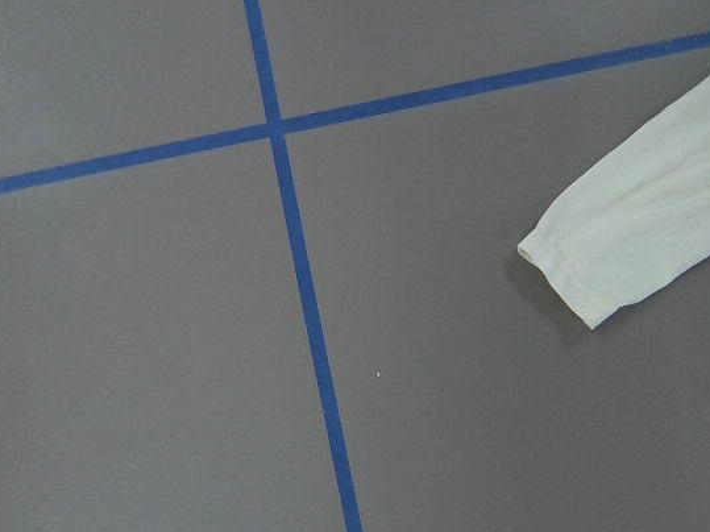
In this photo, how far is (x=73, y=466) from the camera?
401 millimetres

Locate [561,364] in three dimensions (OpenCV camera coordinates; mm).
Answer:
(134, 64, 400)

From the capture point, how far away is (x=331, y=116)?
406 mm

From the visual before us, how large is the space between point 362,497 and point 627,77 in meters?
0.326

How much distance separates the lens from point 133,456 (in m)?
0.401

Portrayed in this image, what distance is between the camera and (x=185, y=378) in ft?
1.319

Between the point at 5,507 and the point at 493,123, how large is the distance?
0.408 meters

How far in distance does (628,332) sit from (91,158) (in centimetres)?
37.2

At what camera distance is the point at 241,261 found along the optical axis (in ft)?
1.325

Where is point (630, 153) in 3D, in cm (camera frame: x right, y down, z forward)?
(17.9, -7.3, 39.9)

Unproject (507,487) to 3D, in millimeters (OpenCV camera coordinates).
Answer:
(98, 143, 398)

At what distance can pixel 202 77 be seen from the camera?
0.407 metres

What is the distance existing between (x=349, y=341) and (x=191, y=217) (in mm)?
133

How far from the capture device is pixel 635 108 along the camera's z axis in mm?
404

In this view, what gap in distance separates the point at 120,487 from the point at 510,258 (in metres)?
0.295

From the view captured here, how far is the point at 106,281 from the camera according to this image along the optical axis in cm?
40.4

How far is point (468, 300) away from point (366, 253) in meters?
0.073

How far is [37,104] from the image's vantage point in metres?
0.408
